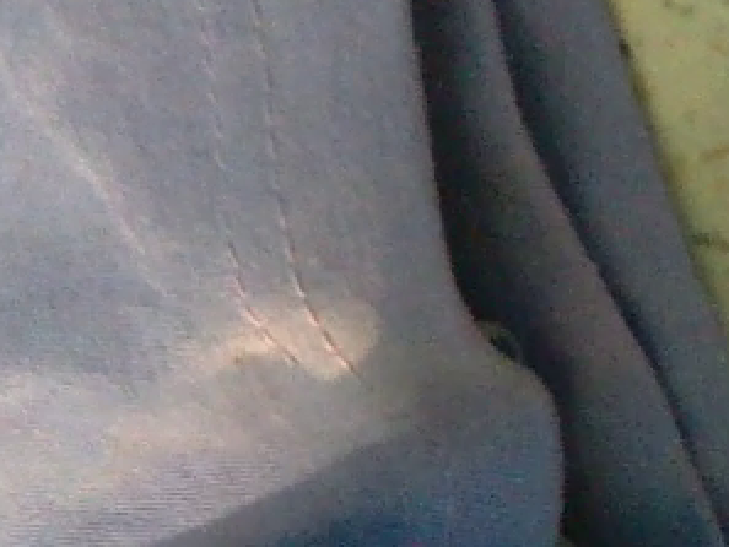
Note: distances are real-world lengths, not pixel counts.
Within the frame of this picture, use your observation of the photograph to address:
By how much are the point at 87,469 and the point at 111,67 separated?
5.1 cm

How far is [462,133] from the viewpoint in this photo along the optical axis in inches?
3.18

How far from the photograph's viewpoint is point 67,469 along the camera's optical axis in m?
0.119

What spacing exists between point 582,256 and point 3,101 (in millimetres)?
64

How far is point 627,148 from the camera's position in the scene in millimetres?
75

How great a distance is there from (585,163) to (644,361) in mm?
17

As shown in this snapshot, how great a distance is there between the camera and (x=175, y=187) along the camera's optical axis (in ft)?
0.313

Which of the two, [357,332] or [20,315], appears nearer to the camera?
[357,332]

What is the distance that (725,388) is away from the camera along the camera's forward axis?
0.077m

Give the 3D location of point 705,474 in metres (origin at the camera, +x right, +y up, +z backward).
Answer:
(0.029, -0.017, -0.081)

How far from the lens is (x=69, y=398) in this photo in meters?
0.114

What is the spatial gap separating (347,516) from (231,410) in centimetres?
1.7

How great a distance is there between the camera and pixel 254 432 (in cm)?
10.2

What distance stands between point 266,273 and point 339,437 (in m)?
0.018

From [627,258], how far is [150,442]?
0.196 feet

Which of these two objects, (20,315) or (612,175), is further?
(20,315)

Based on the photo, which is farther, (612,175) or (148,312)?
(148,312)

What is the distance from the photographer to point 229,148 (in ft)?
0.297

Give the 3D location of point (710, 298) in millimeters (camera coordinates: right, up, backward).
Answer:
(28, -2, -77)

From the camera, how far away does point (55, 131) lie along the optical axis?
0.101m

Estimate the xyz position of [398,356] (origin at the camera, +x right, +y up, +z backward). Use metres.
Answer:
(0.003, -0.008, -0.089)
